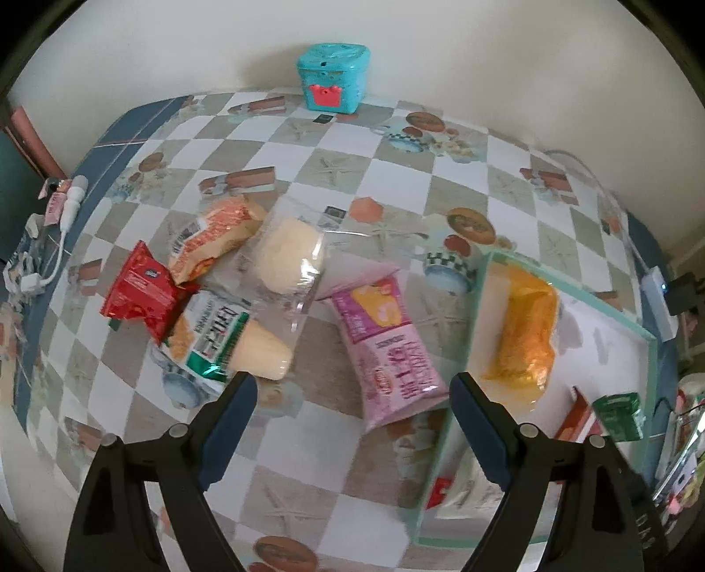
> Need depth of the small red packet at x=143, y=293 from the camera. Use a full sentence.
The small red packet at x=143, y=293 appears at a camera distance of 16.7 cm.
> I'd like to know which is nearer the camera: the checkered tablecloth at x=397, y=185 or the orange-and-white packet at x=212, y=238. Use a full sentence.
In the depth comparison of the checkered tablecloth at x=397, y=185 and the orange-and-white packet at x=212, y=238, the closer one is the orange-and-white packet.
> Tell me the distance from the viewpoint to the pale roll at x=265, y=354. Use a full sentence.
In this image, the depth of the pale roll at x=265, y=354 is roughly 16.6 cm.
> Which object lies further away from the lens, the spot at pixel x=383, y=139 or the green-and-white packet at x=212, y=339? Use a full sentence.
When the spot at pixel x=383, y=139 and the green-and-white packet at x=212, y=339 are compared by camera distance, the farther is the spot at pixel x=383, y=139.
> Is the teal cube-shaped box at x=333, y=75 less than 10 cm away from where the picture was taken? (yes/no)
no
> How far does the pink packet at x=390, y=348 lie from the point of view of this shot? Use a full sentence.
The photo places the pink packet at x=390, y=348 at a depth of 16.4 cm.
> What is the distance between the camera and the spot at pixel x=155, y=144? Use a full sentence.
Looking through the camera, the spot at pixel x=155, y=144 is about 29.0 cm away.
> Checking: how far is the spot at pixel x=499, y=300 from my camera right now? Use a full sentence.
The camera is separated from the spot at pixel x=499, y=300 by 20.9 cm.
